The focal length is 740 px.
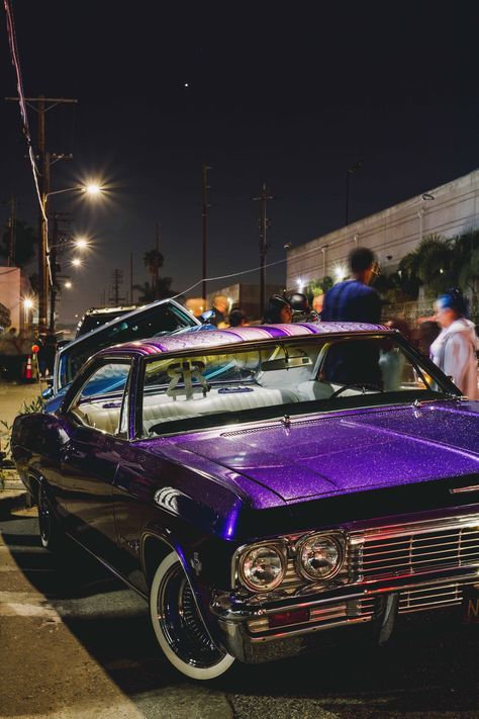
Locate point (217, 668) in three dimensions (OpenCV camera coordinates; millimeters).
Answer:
(-84, 1201, 2865)

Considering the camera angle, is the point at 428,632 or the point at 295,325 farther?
the point at 295,325

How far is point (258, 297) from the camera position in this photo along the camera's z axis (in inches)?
2768

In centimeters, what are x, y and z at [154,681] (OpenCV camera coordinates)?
(-36, 136, 311)

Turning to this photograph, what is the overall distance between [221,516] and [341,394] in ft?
6.57

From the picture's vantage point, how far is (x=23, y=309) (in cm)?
5600

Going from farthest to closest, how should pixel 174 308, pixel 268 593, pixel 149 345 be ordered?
pixel 174 308, pixel 149 345, pixel 268 593

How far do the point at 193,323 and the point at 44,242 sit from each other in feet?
55.6

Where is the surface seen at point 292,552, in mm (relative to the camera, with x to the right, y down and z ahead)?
(179, 650, 2486)

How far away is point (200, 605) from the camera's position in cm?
261

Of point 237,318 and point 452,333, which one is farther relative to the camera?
point 237,318

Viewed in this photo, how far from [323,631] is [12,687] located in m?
1.45

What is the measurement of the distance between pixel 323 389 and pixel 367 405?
68cm

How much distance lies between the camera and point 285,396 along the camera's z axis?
4.78 meters

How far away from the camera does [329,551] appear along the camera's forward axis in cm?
251

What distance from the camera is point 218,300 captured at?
9.62 m

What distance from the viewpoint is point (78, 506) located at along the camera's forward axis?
408 centimetres

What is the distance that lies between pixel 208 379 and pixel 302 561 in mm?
3038

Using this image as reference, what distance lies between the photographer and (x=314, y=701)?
2.81 m

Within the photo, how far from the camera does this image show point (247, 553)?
8.11ft

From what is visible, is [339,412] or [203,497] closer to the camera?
[203,497]

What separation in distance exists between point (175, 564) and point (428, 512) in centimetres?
102

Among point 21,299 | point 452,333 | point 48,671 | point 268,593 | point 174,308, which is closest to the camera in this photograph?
point 268,593
